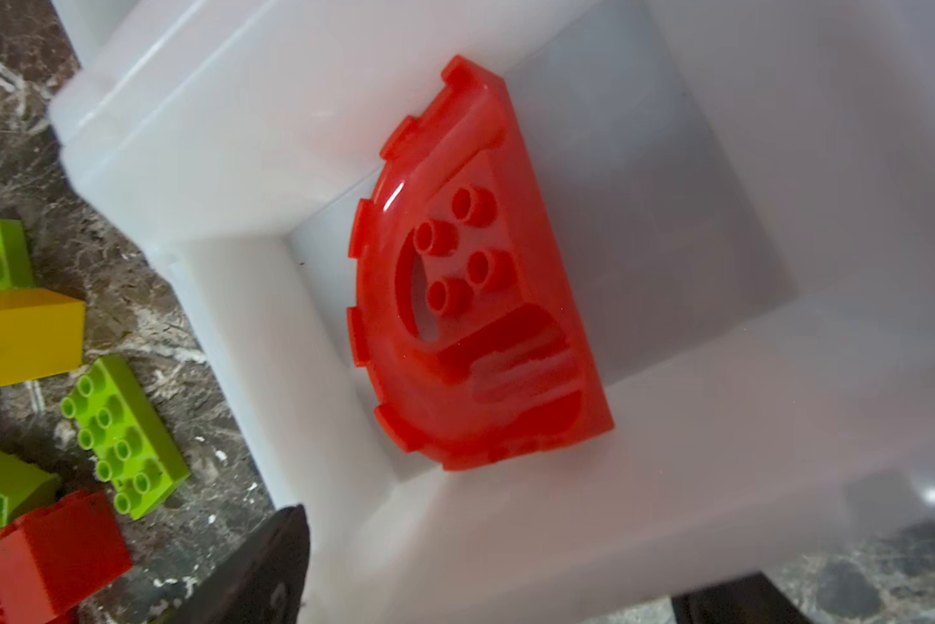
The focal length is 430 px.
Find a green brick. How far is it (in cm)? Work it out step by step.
Pixel: (124, 434)
Endpoints: (84, 375), (161, 502)
Apparent size = √((161 - 84)² + (502 - 375)²) = 149 px
Actual size ≈ 6.2 cm
Depth = focal length · actual size / apparent size = 430 · 6.2 / 149 = 17.9 cm
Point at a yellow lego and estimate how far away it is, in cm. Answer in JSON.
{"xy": [0, 337], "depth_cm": 17.8}
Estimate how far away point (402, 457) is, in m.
0.16
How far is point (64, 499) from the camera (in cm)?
20.1
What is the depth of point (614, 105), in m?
0.13
